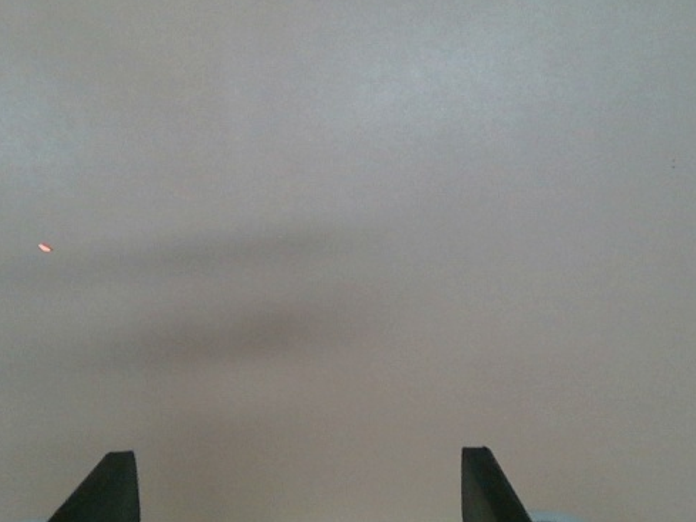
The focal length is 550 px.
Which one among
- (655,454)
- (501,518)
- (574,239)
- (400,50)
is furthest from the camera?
(655,454)

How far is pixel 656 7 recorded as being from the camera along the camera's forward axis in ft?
1.849

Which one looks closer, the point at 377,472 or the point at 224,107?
the point at 224,107

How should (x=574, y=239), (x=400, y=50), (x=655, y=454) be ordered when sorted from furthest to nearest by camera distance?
1. (x=655, y=454)
2. (x=574, y=239)
3. (x=400, y=50)

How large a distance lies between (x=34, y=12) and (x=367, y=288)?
1.530ft

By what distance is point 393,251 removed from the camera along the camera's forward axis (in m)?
0.619

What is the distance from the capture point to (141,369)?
0.652 metres

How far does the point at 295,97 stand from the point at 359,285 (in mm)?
218

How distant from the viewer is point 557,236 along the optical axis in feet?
2.012

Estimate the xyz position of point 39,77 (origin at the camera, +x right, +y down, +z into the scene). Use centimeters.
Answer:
(-33.6, -20.0, 58.6)

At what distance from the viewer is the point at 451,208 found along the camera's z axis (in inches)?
23.96

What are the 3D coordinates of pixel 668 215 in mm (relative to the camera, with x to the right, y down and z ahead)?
(351, -50, 607)

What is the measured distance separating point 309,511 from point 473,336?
30.1cm

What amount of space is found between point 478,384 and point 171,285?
0.376 meters

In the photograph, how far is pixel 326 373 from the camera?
650 mm

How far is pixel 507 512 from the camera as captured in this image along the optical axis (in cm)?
11.6

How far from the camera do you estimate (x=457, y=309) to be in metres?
0.632

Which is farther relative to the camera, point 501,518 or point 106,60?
point 106,60

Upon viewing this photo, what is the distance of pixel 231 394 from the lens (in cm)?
65.7

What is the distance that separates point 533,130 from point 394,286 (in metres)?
0.226

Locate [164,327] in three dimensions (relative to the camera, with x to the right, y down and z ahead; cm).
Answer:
(-21.5, 7.8, 64.2)

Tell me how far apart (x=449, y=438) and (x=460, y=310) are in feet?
0.526

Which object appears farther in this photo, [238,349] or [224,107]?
[238,349]
